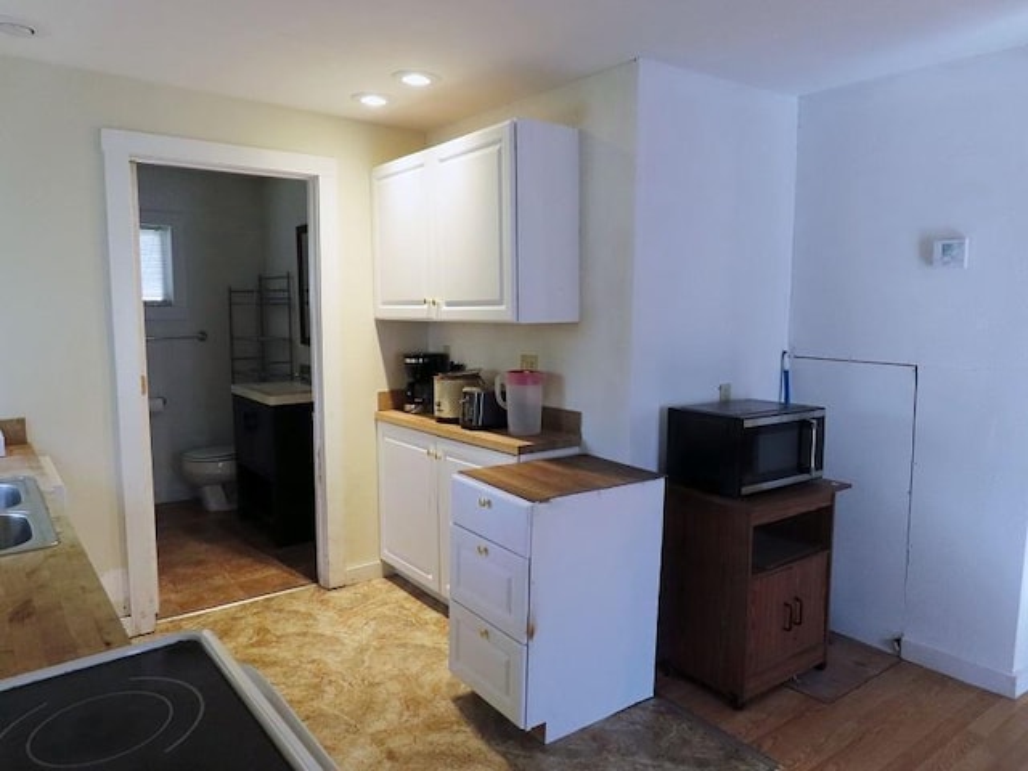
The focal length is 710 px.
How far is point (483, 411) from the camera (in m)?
3.002
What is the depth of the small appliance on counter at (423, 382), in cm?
350.2
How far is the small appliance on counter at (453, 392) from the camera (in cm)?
315.2
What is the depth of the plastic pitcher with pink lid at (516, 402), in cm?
290.0
